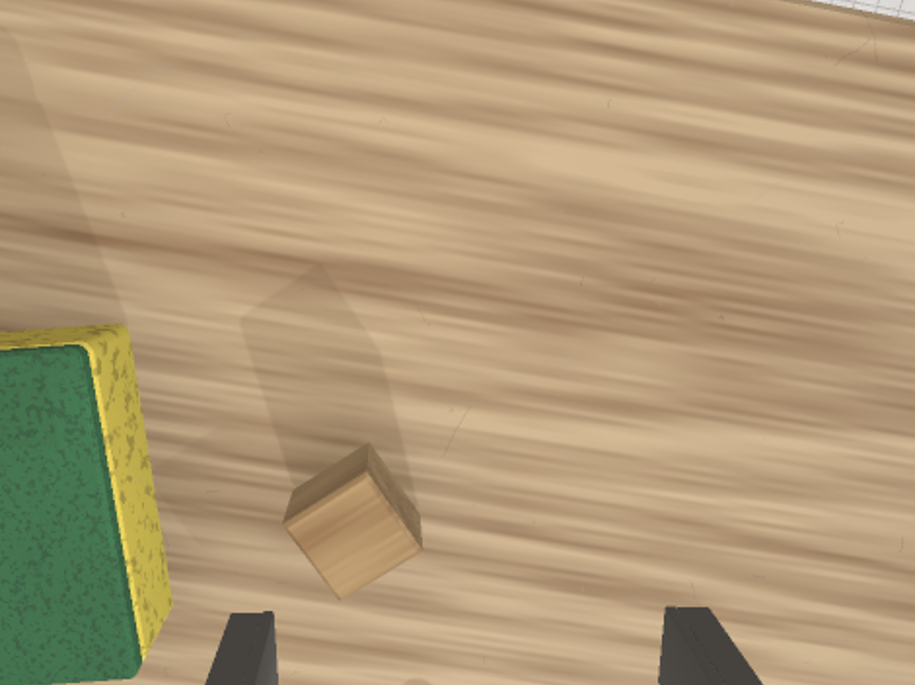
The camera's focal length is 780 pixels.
Prompt: Please report the left/right offset of the cube at 353,522 from the gripper.
A. right by 2.1 cm
B. left by 2.1 cm
Response: B.

Prompt: how far should the hand go to the side and up or down to be in front of pixel 682,333
A. left by 6.7 cm, up by 2.5 cm
B. right by 6.7 cm, down by 2.5 cm
C. right by 6.7 cm, up by 2.5 cm
D. left by 6.7 cm, down by 2.5 cm
Response: C.

Prompt: Is the sponge at 14,504 within a radius of 17 cm around the gripper fingertips?
A. Yes
B. No
Response: A.

